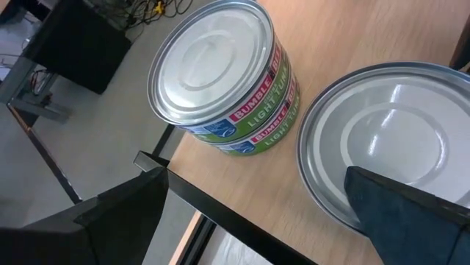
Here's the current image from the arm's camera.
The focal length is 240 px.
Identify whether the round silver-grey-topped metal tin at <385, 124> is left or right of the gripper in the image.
right
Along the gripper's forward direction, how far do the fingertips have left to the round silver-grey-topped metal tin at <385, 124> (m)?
0.006 metres
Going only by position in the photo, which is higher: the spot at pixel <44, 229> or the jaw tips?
the jaw tips
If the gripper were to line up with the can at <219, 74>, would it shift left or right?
left
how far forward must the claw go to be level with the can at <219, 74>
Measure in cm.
2.8 centimetres
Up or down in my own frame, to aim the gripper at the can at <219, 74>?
up
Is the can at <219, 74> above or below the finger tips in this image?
above
